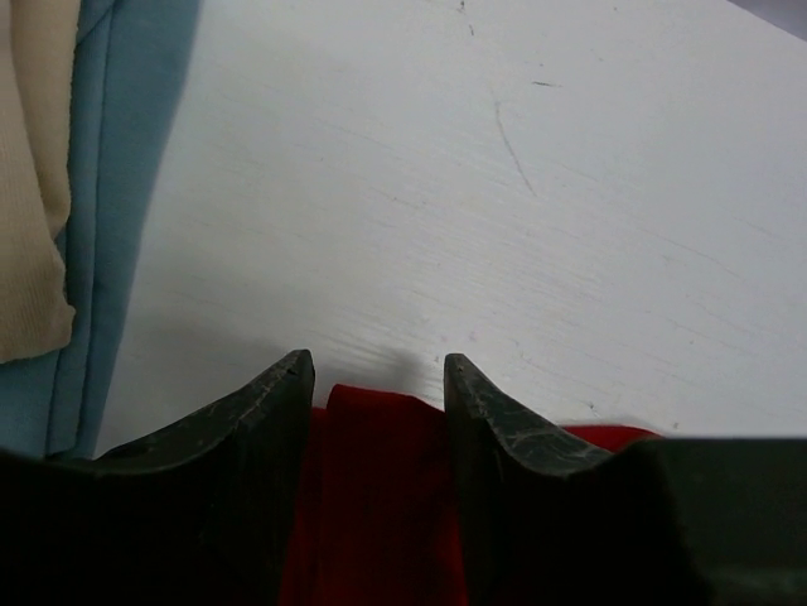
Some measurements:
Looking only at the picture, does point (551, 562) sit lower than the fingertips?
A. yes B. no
A.

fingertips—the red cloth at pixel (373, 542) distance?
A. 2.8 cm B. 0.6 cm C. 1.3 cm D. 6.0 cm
D.

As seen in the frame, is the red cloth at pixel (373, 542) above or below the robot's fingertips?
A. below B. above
A.

